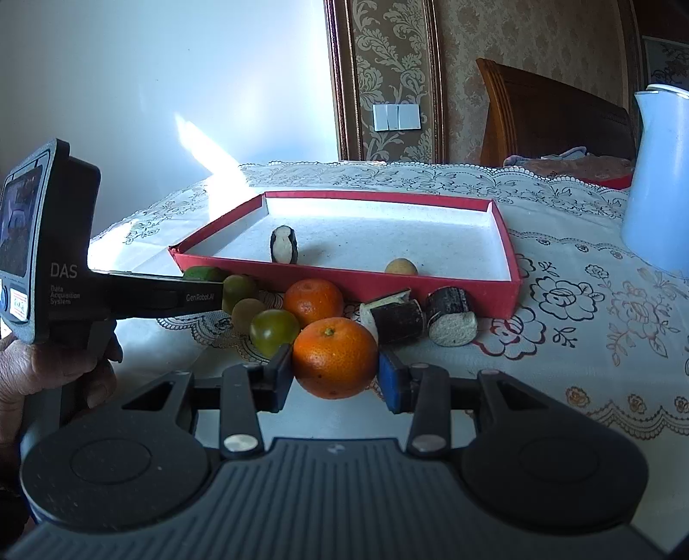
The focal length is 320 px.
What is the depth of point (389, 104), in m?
0.928
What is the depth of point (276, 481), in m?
0.046
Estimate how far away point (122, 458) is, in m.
0.044
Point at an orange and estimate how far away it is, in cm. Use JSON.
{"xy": [333, 353], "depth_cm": 12.4}
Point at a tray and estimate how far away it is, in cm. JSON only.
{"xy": [350, 234], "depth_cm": 37.2}
